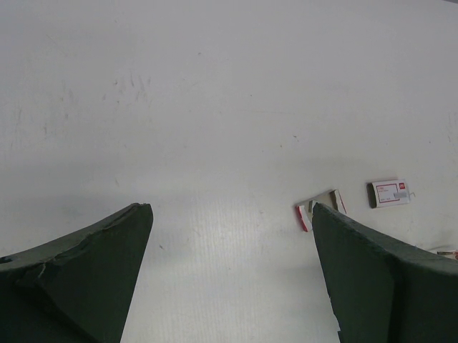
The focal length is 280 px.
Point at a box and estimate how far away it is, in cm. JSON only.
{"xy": [383, 193], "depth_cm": 42.4}
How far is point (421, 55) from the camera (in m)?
0.509
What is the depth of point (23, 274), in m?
0.061
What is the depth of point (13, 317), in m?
0.061
